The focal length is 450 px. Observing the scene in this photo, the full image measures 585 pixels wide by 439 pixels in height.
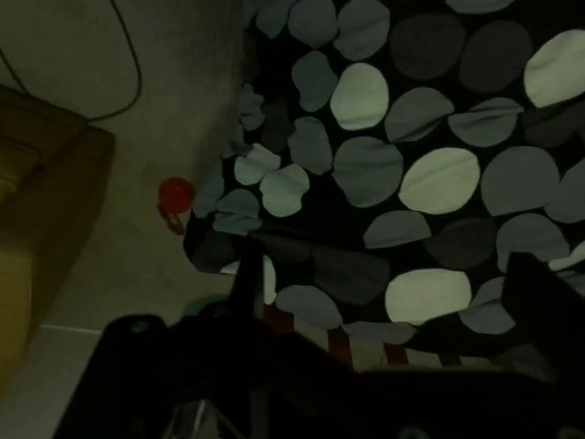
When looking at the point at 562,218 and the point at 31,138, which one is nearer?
the point at 562,218

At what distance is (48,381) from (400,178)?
58.96 inches

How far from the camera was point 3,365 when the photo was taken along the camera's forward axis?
1.088 meters

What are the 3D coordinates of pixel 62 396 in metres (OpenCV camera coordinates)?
(-0.771, 0.595, 1.511)

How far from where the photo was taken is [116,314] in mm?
1786

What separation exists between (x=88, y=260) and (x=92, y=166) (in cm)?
56.5

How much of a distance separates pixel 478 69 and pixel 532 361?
17.04 inches

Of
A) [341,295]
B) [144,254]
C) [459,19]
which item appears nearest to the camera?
[459,19]

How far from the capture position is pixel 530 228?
58.3 centimetres

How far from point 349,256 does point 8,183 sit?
2.700 ft

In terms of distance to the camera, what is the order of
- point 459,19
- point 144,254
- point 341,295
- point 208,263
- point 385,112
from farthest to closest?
1. point 144,254
2. point 208,263
3. point 341,295
4. point 385,112
5. point 459,19

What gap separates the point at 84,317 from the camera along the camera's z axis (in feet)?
5.697

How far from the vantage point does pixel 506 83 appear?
514 mm

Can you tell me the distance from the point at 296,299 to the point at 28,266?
0.581 m

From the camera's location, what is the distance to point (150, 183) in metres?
1.475

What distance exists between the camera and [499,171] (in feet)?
1.793

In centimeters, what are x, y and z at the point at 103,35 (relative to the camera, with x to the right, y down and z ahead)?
(-50.7, -49.7, 121.5)

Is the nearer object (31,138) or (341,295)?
(341,295)

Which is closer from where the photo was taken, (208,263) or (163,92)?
(208,263)

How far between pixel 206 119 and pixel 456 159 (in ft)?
3.147

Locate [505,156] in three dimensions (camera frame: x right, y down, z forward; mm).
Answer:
(258, -76, 538)

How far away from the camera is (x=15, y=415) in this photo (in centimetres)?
141.5

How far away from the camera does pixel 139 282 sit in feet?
5.629
